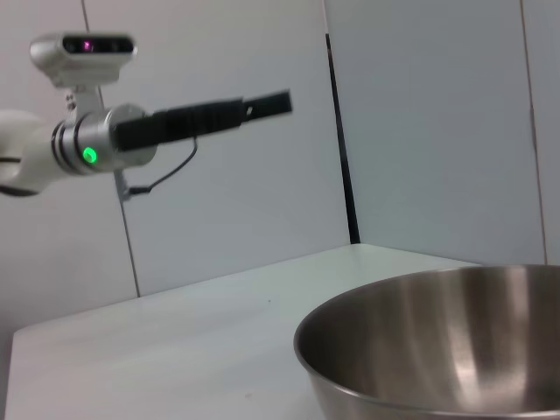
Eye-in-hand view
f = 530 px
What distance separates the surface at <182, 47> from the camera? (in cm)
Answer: About 84.6 cm.
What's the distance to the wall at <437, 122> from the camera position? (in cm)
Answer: About 75.4 cm.
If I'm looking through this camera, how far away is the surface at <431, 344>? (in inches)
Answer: About 15.6 in.
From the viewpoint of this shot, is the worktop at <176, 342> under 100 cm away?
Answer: Yes.
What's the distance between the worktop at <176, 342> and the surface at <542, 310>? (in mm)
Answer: About 392 mm.
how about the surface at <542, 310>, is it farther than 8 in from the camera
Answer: Yes.
